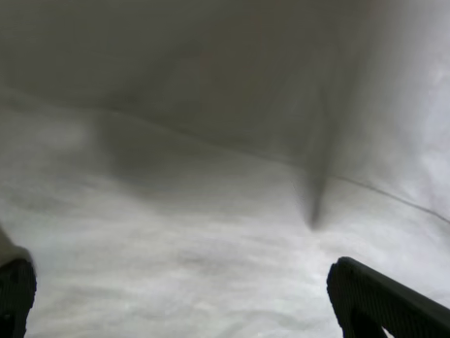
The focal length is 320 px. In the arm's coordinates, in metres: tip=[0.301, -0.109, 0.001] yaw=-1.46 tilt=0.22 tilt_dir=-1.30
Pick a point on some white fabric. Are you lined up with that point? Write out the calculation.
White fabric: at (120, 114)
Going straight down, the gripper lands at: (172, 250)
Error right in the picture ~ -0.014 m
Error up in the picture ~ 0.048 m
Picture right, in the arm's axes = (cos(yaw), sin(yaw)) = (cos(-1.46), sin(-1.46)) = (0.111, -0.994)
Picture up, in the arm's axes = (-sin(yaw), cos(yaw)) = (0.994, 0.111)
Move = error right * picture right + error up * picture up = -0.014 * (0.111, -0.994) + 0.048 * (0.994, 0.111) = (0.046, 0.019) m
Target = tip + move = (0.301, -0.109) + (0.046, 0.019) = (0.347, -0.090) m
Length of the move = sqrt(0.046**2 + 0.019**2) = 0.050 m
Lined up (within 0.02 m)? 0.050 >= 0.02, so no
